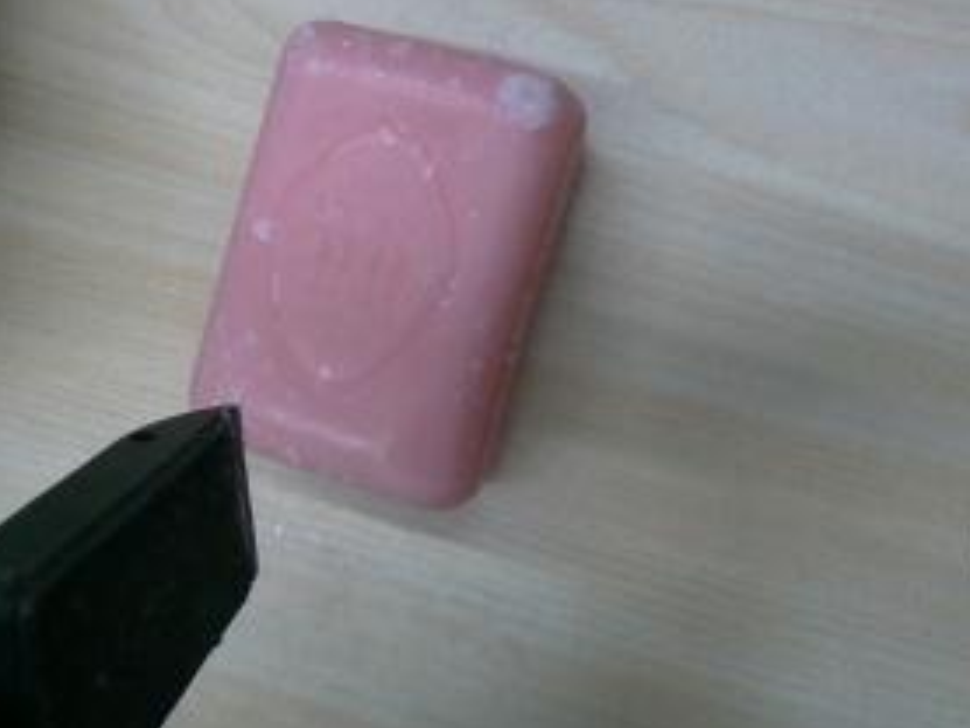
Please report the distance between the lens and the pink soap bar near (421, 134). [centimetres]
The pink soap bar near (421, 134) sits about 12.5 centimetres away.
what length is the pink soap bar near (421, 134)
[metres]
My estimate is 0.074 metres.
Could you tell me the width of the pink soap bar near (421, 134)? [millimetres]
Just about 52 millimetres.
